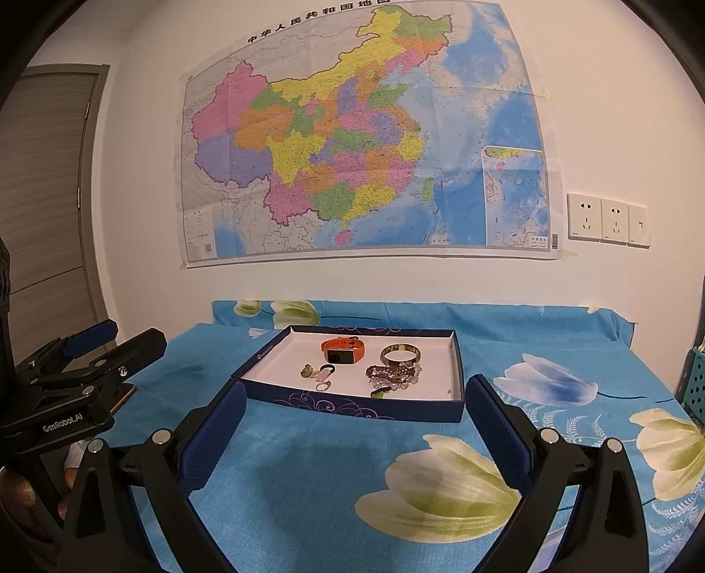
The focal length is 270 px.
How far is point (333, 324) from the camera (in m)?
0.561
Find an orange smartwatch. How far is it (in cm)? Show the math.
Position in the image: (343, 353)
Edges: (322, 351), (364, 349)
Size in the image = √((364 - 322)² + (351 - 349)²) = 42 px
Real size ≈ 6.5 cm
Distance from the camera = focal length · real size / size in the image = 270 · 6.5 / 42 = 41.8 cm
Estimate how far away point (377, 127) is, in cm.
43.4
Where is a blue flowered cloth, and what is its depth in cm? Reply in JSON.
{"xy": [299, 494], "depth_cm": 19.4}
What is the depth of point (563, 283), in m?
0.417
